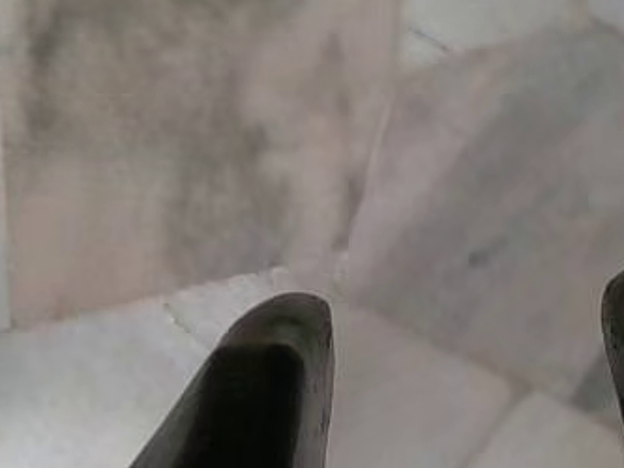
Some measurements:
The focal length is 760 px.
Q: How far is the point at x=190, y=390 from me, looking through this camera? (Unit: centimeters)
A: roughly 7.2 cm
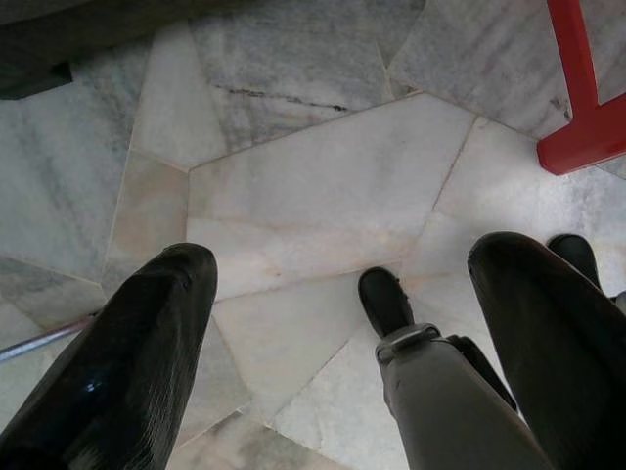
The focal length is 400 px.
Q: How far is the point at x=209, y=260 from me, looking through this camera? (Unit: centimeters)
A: roughly 9.8 cm
